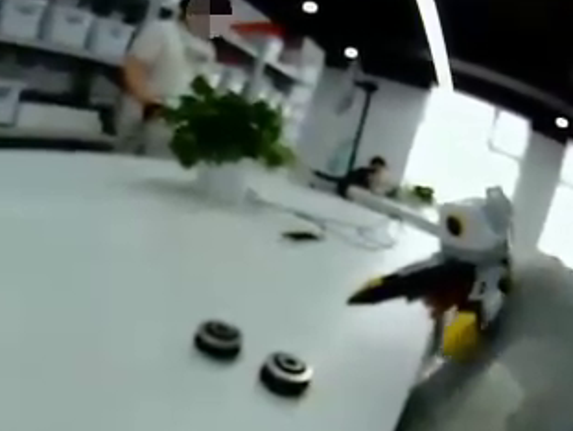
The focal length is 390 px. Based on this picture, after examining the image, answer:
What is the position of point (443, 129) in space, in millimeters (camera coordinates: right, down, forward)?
(2198, -1226, 5083)

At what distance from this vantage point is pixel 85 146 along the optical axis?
8.826ft

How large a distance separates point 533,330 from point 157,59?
5.735 ft

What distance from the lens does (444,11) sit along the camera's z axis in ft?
11.906

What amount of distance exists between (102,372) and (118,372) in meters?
0.013

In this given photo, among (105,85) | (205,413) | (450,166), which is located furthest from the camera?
(450,166)

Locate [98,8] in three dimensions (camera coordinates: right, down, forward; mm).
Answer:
(-1285, -1627, 2417)

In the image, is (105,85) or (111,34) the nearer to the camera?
(111,34)

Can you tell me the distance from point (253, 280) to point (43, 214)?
0.337 m

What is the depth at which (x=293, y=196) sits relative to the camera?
1531mm

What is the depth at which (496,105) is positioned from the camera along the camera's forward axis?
15.567 feet

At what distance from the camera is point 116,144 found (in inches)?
95.42

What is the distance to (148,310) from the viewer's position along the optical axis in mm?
355

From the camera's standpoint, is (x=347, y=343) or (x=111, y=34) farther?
(x=111, y=34)

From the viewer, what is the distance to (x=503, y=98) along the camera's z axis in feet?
15.389

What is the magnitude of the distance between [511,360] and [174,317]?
33.1 cm

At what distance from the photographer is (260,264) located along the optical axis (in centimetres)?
60.7

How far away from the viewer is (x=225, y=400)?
0.865 feet

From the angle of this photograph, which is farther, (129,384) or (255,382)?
(255,382)

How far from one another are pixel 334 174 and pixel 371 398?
2.100m

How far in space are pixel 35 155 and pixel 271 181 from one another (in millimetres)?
1050

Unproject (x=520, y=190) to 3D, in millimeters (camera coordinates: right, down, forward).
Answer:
(3191, -454, 4643)

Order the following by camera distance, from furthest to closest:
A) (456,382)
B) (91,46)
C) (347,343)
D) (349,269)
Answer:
(91,46) > (349,269) > (347,343) > (456,382)
